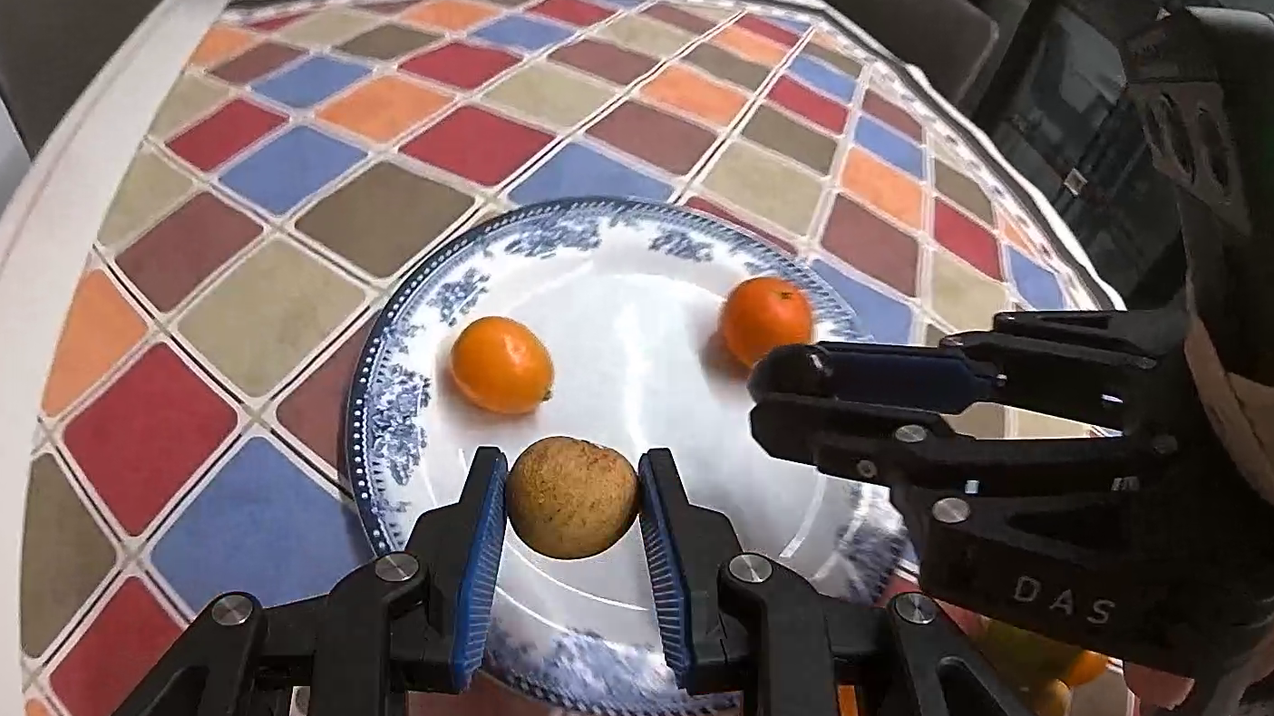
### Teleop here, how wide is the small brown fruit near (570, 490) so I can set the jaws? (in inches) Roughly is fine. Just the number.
1

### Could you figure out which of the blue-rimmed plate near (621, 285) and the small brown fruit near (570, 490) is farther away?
blue-rimmed plate

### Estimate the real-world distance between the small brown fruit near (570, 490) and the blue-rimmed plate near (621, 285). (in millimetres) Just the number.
148

